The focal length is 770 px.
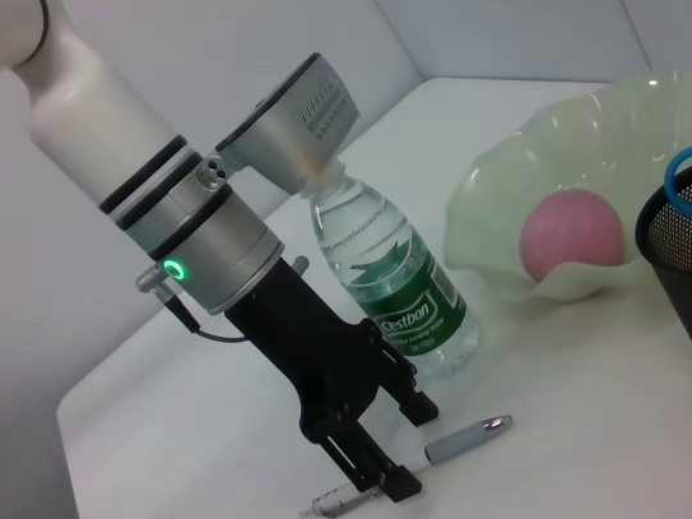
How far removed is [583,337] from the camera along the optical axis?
476 millimetres

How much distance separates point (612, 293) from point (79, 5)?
2.036 feet

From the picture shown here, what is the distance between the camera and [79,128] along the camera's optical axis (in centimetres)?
38.5

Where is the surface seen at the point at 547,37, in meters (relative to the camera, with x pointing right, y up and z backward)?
(0.190, 0.209, -0.722)

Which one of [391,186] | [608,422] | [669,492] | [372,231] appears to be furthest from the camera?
[391,186]

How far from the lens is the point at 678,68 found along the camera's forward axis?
24.12 inches

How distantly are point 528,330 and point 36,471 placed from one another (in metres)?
0.654

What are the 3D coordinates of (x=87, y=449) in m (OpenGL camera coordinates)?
(-0.244, -0.180, -0.748)

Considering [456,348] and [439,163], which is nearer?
[456,348]

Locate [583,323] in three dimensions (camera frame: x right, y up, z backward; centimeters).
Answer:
(15.0, -4.0, -48.6)

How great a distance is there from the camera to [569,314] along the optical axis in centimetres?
50.0

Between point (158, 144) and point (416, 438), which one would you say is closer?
point (158, 144)

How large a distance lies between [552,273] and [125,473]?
0.422 meters

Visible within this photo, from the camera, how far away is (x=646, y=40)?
61.9 centimetres

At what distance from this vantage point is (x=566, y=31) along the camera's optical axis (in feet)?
2.273

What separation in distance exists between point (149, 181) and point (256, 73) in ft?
1.790

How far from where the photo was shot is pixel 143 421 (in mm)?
727

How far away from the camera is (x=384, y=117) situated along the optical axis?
3.141 ft

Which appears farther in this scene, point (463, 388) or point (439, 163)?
point (439, 163)

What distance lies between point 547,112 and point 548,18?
0.143 meters

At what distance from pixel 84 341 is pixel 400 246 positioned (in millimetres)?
544

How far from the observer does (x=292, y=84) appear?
40.0 cm

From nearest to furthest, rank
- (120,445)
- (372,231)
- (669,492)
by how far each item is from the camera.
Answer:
(669,492) < (372,231) < (120,445)
